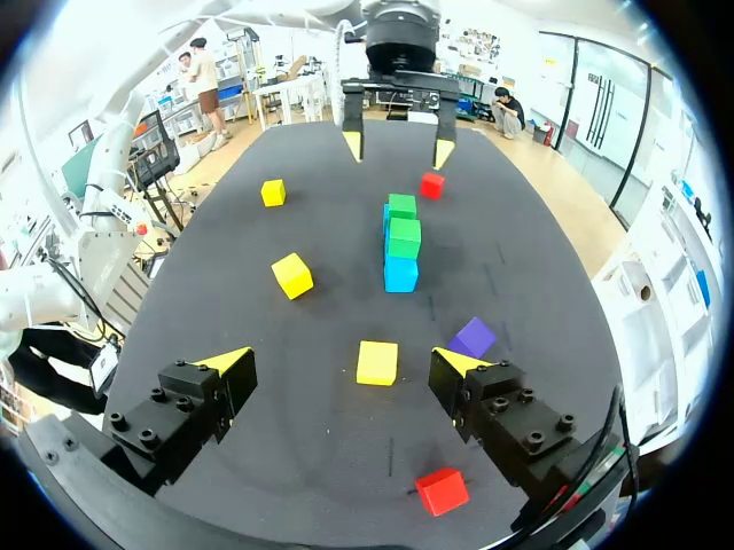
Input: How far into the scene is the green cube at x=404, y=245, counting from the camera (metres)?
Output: 0.227 m, roughly.
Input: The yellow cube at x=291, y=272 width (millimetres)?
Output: About 33 mm.
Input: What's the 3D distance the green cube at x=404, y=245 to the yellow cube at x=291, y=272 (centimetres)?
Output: Close to 11.3 cm.
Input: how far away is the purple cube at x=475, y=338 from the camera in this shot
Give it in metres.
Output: It's roughly 0.184 m from the lens.
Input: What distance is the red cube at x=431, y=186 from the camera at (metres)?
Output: 0.347 m.
